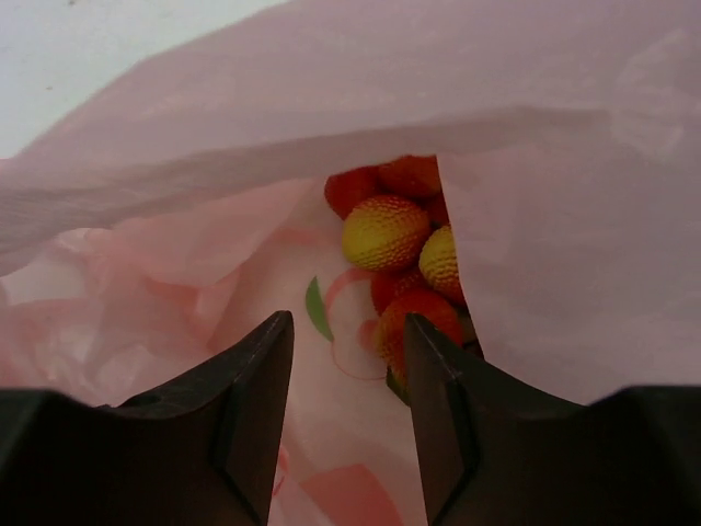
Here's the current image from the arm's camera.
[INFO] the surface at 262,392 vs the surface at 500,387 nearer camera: The surface at 500,387.
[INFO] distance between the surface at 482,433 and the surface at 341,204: 17.3 cm.
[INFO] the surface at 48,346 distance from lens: 17.4 cm.
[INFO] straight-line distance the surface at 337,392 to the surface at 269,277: 7.2 cm.
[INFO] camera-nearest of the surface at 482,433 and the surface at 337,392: The surface at 482,433.
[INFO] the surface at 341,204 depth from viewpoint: 22.4 cm.
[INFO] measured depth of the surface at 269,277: 23.9 cm.
